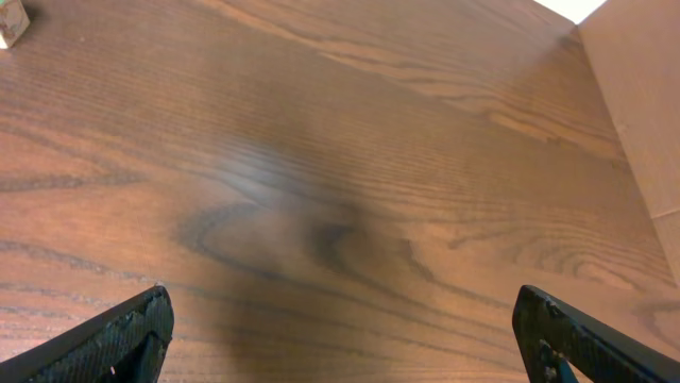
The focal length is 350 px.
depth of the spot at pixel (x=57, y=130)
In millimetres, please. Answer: about 227 millimetres
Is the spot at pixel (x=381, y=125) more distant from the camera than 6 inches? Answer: yes
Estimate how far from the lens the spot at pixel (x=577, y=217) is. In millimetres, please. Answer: about 408 millimetres
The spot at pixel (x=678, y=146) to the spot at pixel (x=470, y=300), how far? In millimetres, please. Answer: about 415 millimetres
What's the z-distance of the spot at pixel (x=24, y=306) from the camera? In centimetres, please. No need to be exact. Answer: about 18 centimetres
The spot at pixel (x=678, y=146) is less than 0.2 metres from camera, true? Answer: no
